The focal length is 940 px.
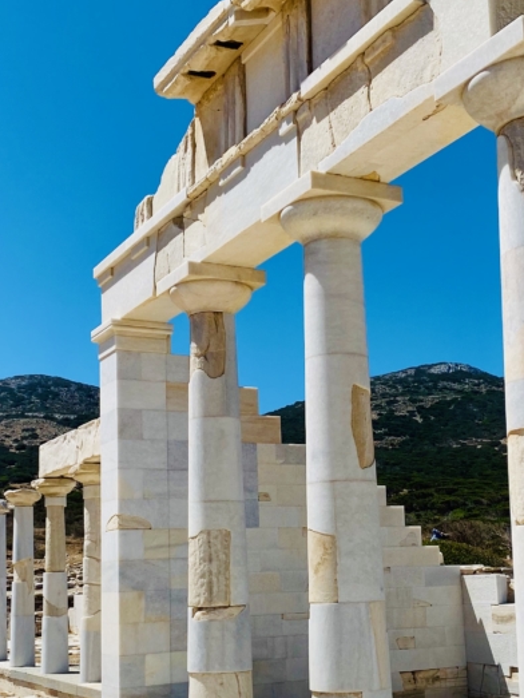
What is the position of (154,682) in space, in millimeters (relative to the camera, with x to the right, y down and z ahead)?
(-1223, 3783, 10462)

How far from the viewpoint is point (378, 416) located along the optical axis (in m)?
72.2

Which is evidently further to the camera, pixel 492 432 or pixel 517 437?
pixel 492 432

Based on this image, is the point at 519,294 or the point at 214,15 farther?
the point at 214,15

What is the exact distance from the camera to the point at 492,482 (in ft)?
156

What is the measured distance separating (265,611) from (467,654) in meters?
3.07

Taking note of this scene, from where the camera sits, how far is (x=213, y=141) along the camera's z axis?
955 cm

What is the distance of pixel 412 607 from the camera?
12191 millimetres

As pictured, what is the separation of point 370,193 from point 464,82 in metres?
1.74

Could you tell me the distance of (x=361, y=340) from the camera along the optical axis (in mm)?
7295

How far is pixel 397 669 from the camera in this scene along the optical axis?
11.9 m

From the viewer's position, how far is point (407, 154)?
23.0ft

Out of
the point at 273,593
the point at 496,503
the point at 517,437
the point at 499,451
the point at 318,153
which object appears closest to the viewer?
the point at 517,437

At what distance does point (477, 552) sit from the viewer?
24.9 meters

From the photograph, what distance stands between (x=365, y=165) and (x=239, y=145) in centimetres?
188

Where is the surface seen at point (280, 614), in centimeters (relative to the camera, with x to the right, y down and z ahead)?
(23, 333, 1158)

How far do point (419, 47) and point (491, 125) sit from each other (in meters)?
1.02

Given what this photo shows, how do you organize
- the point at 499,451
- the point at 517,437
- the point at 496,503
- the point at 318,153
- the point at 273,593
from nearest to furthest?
the point at 517,437
the point at 318,153
the point at 273,593
the point at 496,503
the point at 499,451

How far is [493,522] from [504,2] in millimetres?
30947

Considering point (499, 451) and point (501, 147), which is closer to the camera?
point (501, 147)

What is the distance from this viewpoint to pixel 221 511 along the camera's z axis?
344 inches

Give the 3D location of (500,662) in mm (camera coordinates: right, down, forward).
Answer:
(3136, 4115, 11948)

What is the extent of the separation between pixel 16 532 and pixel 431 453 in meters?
44.1
